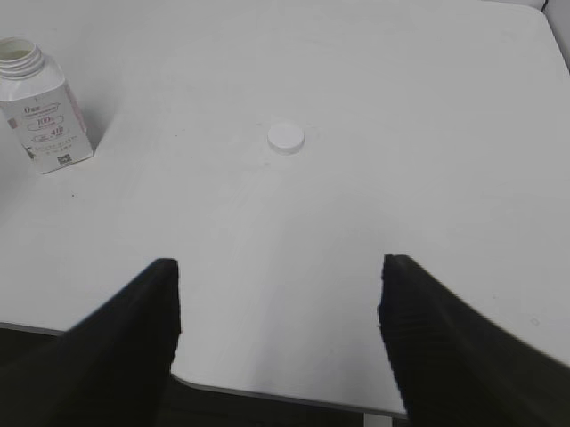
Is point <195, 44> at a shallower depth than point <407, 237>?
nope
Point <10, 206> vs point <118, 363>: is the first one farther from the camera?
yep
Find the real distance, not the image one, between point <464, 373> and point <195, 44>. Say it as you would aloud.
fifty-six centimetres
I want to know how far point <379, 385> is from the camera. Say it as you would aloud.
thirty-three centimetres
Would you say point <108, 340> lies more than 5.3 centimetres from where the camera is?
yep
Guess how far point <464, 373> is from the lens. Say it as you would aloud.
seven centimetres
how far point <118, 363> from point <407, 237>
Say it as you would aloud.
thirty-six centimetres
How far off is point <10, 206> from point <108, 340>? Say it as you would aloud.
forty centimetres
